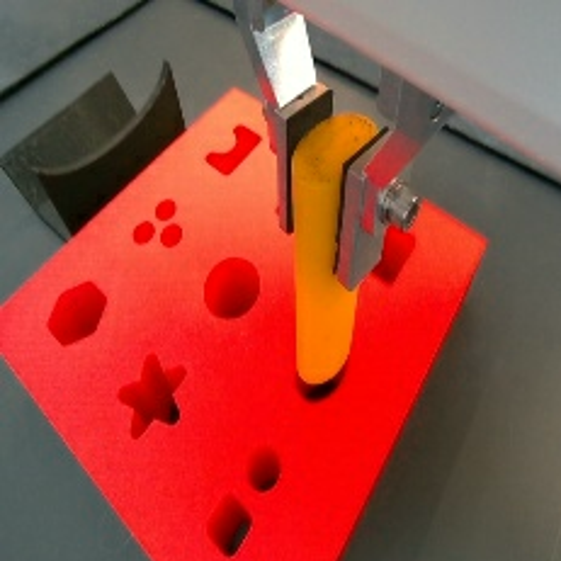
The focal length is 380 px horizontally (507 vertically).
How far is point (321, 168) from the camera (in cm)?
12.4
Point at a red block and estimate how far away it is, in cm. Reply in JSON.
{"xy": [168, 377], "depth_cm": 21.7}
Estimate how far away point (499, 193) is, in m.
0.334
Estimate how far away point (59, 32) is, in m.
0.461
